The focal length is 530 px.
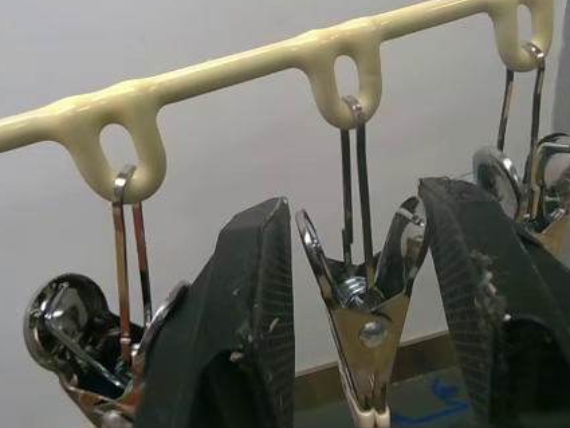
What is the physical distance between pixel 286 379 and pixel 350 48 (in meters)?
0.086

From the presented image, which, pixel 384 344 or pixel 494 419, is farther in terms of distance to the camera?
pixel 384 344

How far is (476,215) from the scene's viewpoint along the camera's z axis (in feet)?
0.269

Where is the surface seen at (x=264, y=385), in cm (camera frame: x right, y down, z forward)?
(-0.3, 2.2, 7.1)

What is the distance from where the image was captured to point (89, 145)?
12.2 centimetres

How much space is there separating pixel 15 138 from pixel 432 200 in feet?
0.289

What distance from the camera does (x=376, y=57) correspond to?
5.37 inches

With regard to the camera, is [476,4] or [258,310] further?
[476,4]

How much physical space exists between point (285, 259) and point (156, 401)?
0.036 m

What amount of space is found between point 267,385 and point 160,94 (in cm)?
7.6

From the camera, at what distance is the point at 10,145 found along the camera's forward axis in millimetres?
117

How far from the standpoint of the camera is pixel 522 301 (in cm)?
6.7

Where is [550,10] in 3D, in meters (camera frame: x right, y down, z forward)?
(0.081, -0.062, 0.152)

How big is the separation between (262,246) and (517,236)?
0.039 m

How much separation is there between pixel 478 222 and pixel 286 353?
35mm

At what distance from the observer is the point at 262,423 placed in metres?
0.073

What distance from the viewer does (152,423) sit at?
7.0cm

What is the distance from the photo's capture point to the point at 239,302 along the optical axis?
0.074 meters

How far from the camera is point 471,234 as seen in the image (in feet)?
0.255

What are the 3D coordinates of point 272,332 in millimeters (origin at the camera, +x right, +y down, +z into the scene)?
(-2, 17, 77)
